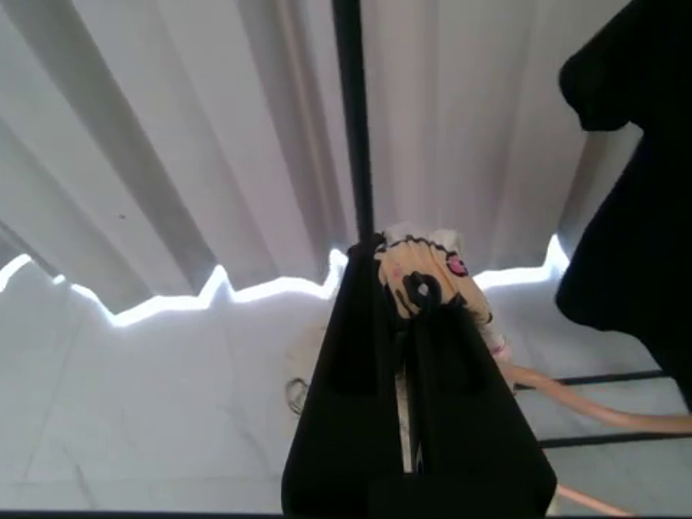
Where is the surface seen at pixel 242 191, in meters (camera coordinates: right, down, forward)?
(-0.231, -0.153, 1.055)

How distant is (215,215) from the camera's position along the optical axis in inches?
44.16

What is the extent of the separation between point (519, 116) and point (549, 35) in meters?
0.165

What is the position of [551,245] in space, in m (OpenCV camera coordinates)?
(0.571, -0.037, 1.298)

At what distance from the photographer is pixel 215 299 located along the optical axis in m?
1.384

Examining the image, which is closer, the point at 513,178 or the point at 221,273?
the point at 513,178

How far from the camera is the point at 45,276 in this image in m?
1.471

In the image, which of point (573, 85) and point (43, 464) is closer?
point (573, 85)

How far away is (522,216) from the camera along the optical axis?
115.6cm

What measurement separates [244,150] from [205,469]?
0.772 m

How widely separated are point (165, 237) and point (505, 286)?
3.057 ft

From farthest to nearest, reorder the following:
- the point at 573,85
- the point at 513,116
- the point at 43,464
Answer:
the point at 43,464 → the point at 513,116 → the point at 573,85

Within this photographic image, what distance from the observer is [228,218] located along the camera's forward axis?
1.135m

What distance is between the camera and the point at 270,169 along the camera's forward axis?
3.296ft

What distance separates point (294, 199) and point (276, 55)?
1.192 ft

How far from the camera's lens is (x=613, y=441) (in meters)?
1.096

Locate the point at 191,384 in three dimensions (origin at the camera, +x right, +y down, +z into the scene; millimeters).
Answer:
(-418, 337, 1261)

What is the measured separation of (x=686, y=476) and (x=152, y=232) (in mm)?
1376

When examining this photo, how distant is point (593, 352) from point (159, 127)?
1162mm

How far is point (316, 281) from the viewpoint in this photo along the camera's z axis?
137.9 centimetres

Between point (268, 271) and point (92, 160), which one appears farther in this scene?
point (268, 271)

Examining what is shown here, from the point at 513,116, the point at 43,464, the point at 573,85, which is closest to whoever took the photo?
the point at 573,85

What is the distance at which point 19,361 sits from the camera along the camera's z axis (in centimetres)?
133.6
